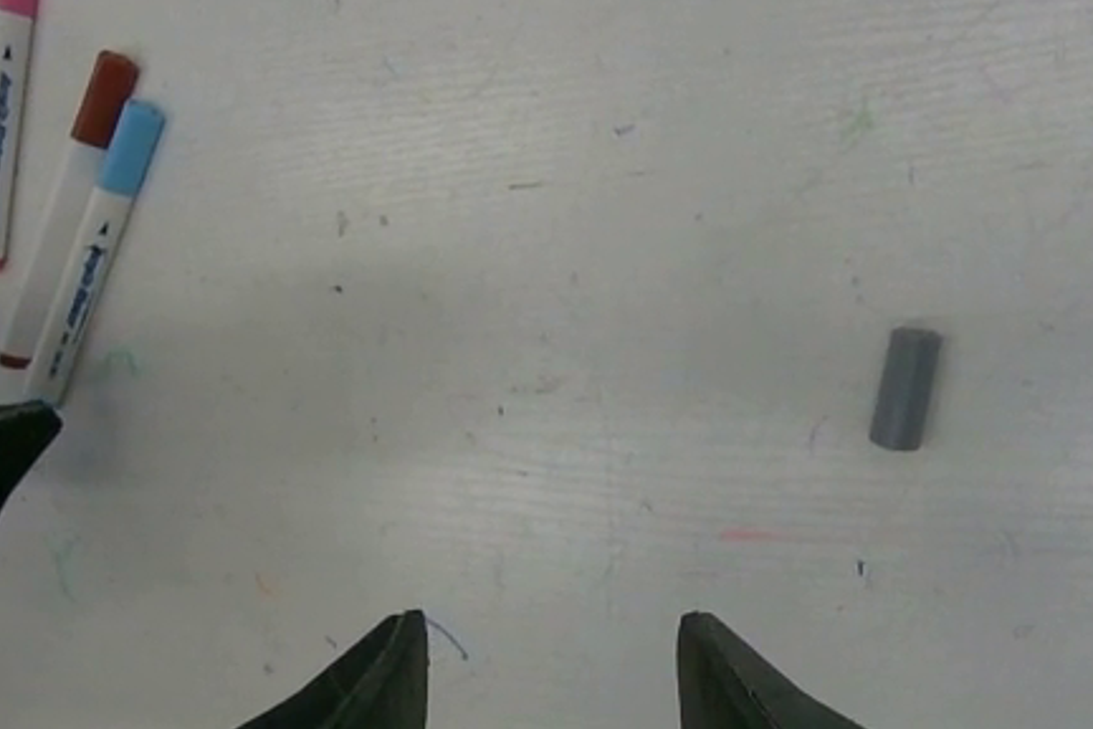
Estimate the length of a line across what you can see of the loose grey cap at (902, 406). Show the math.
Actual span: about 3.2 cm
Edges: (894, 451), (917, 327)
Span in pixels = sqrt((917 - 894)^2 + (451 - 327)^2) = 126 px
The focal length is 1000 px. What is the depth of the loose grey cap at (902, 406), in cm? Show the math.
Distance from the camera = focal length * actual span / span in pixels = 1000 * 3.2 / 126 = 25.4 cm
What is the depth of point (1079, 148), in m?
0.232
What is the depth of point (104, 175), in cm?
32.6
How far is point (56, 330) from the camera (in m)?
0.350
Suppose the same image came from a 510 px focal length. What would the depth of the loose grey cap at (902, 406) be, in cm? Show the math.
Distance from the camera = focal length * actual span / span in pixels = 510 * 3.2 / 126 = 13.0 cm
